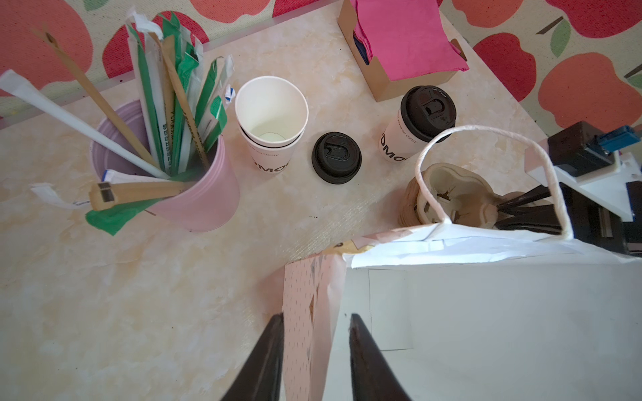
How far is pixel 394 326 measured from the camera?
349 millimetres

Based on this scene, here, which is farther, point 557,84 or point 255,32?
point 557,84

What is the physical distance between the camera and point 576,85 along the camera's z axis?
0.512 meters

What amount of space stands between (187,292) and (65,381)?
15.0 cm

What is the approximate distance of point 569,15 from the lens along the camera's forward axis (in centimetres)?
47.1

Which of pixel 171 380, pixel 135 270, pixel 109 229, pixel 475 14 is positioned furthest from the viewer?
pixel 475 14

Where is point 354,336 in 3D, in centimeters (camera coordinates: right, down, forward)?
(1.4, 4.6, 7.9)

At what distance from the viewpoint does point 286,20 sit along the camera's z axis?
1.578 feet

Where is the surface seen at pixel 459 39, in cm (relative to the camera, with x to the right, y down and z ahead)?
(37.1, -37.5, 57.7)

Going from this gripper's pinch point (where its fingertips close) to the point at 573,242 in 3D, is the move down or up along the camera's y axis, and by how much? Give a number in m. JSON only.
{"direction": "up", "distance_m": 0.023}

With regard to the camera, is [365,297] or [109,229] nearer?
[109,229]

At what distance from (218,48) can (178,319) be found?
1.444ft

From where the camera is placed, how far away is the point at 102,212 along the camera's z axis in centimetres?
14.2

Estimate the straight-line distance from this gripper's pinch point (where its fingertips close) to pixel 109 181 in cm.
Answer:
14.4

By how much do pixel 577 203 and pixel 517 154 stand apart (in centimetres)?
35.4

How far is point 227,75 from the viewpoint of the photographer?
6.93 inches

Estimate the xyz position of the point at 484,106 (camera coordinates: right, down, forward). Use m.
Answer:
(0.399, -0.197, 0.530)

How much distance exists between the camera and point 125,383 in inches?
10.87

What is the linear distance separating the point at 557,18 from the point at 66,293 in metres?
0.991

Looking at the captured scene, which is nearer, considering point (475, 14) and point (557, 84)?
point (557, 84)

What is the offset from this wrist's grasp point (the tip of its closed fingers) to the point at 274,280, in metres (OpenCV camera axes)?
(-0.061, 0.070, 0.246)

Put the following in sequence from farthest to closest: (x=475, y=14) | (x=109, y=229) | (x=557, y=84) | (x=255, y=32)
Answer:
(x=475, y=14) → (x=557, y=84) → (x=255, y=32) → (x=109, y=229)

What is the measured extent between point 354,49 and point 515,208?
0.403 meters

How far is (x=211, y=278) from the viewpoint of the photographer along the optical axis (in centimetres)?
32.5

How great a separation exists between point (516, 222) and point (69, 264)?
1.897 feet

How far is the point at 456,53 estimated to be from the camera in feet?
1.583

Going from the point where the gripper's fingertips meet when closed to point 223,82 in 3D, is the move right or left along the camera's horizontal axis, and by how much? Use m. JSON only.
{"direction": "left", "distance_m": 0.073}
